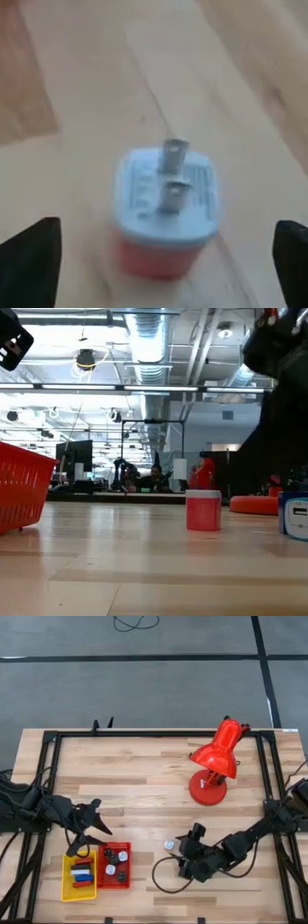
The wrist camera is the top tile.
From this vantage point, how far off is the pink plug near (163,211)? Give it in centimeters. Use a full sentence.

The distance from the camera to the pink plug near (163,211) comes out to 11.7 cm.

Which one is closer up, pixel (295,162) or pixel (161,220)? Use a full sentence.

When pixel (295,162) and pixel (161,220) are compared by distance to the camera, the closer is pixel (161,220).

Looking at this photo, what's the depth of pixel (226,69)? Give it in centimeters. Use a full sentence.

Pixel (226,69) appears at a camera distance of 20.1 cm.

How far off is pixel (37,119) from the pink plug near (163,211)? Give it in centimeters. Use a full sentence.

Going straight from the pink plug near (163,211) to pixel (37,119) covers 8.1 cm.

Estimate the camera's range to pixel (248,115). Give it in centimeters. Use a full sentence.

Looking through the camera, pixel (248,115) is about 18.7 cm away.

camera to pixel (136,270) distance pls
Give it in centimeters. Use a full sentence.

The distance from the camera to pixel (136,270) comes out to 14.0 cm.

